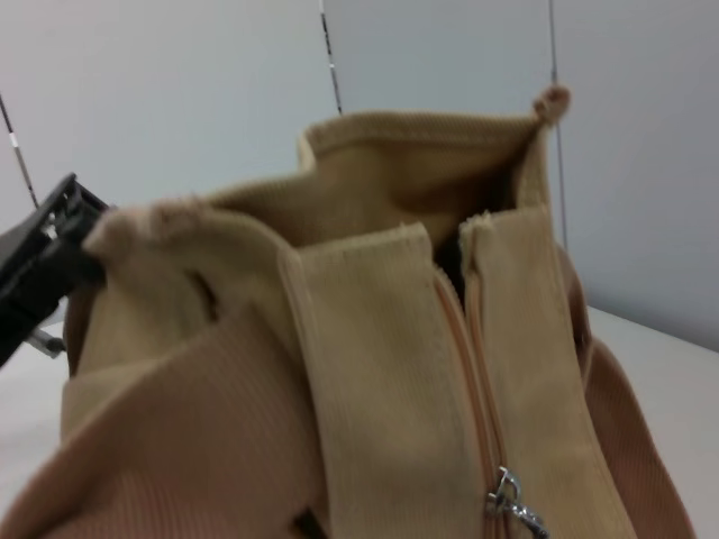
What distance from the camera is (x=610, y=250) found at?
0.65 metres

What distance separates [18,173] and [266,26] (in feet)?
1.16

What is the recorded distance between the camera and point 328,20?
917 millimetres

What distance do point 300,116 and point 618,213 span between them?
48.2cm

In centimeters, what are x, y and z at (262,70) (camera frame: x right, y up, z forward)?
(-13.8, 26.4, 89.9)

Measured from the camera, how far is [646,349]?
0.62 m

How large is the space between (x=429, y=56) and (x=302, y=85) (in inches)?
9.24

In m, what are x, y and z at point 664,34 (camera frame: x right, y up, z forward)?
(0.220, 0.176, 0.509)

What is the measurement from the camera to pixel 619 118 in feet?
1.90

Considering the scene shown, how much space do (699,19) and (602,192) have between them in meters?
0.18

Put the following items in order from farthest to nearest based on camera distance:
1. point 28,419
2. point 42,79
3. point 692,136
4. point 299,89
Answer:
point 299,89 → point 42,79 → point 28,419 → point 692,136

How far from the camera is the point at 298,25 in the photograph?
0.91 meters

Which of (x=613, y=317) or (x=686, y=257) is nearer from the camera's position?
(x=686, y=257)

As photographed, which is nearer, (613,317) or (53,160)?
(613,317)

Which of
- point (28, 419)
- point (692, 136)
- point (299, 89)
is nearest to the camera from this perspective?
point (692, 136)

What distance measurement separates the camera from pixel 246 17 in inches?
34.28

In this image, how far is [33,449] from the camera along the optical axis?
58.0 centimetres

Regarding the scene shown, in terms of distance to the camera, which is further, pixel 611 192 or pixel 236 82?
pixel 236 82

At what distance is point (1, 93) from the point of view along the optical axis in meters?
0.76

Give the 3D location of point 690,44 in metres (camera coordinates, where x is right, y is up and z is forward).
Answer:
(0.232, 0.163, 0.494)

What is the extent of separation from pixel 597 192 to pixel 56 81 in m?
0.60

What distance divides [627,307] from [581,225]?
3.53 inches

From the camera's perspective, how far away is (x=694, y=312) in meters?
0.59
